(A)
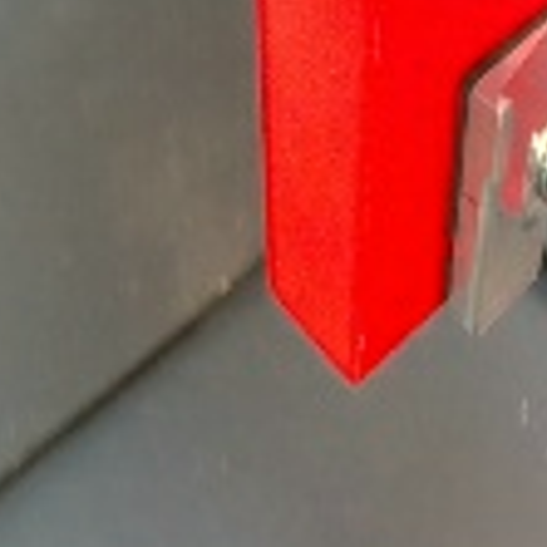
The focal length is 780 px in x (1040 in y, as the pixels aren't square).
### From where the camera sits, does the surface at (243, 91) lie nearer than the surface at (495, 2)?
no

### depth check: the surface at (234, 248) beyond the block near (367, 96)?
yes

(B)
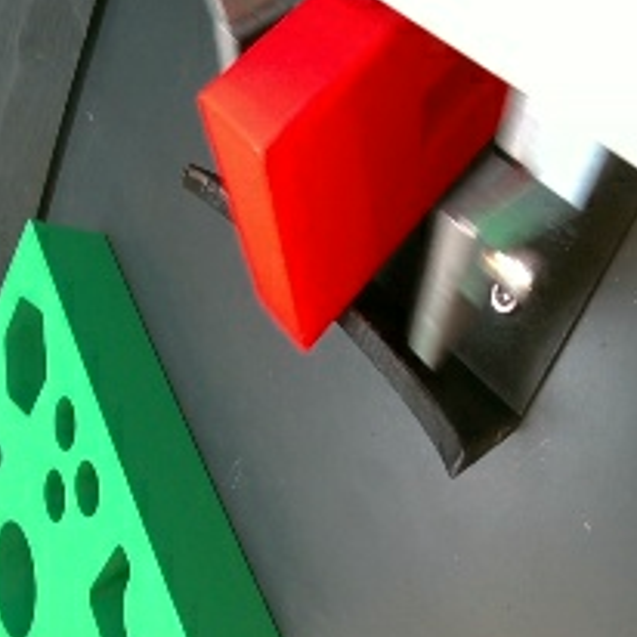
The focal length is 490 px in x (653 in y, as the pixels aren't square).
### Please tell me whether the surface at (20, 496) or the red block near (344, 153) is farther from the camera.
the surface at (20, 496)

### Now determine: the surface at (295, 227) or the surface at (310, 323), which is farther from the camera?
the surface at (310, 323)

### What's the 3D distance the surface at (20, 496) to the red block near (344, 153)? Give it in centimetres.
approx. 27.0 centimetres

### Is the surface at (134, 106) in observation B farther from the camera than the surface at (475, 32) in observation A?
yes

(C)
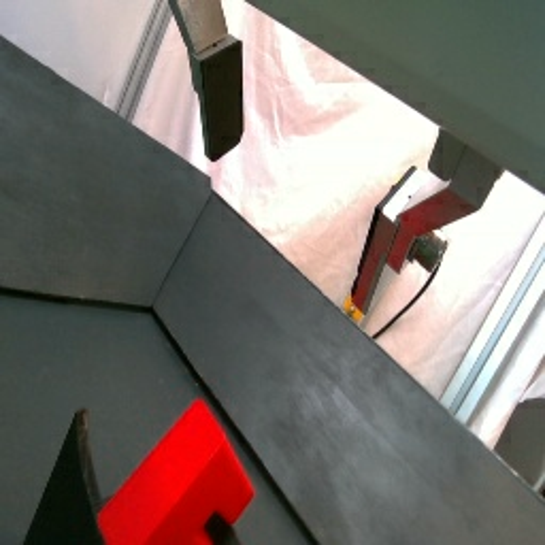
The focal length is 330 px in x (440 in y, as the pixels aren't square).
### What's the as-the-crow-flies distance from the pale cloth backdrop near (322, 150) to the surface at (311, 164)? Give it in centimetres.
approx. 3.0 centimetres

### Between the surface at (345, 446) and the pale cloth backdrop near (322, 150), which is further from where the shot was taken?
the pale cloth backdrop near (322, 150)

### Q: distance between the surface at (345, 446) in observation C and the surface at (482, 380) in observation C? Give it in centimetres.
approx. 20.4 centimetres

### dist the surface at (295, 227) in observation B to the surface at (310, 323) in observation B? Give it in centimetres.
approx. 2.9 centimetres

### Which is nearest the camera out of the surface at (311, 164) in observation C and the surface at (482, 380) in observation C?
the surface at (482, 380) in observation C

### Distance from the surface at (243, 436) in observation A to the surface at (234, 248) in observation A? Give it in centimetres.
approx. 6.0 centimetres

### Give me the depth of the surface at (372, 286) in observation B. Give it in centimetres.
approx. 19.6 centimetres

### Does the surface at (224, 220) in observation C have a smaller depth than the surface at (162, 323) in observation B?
no

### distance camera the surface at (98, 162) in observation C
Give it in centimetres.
approx. 43.4 centimetres

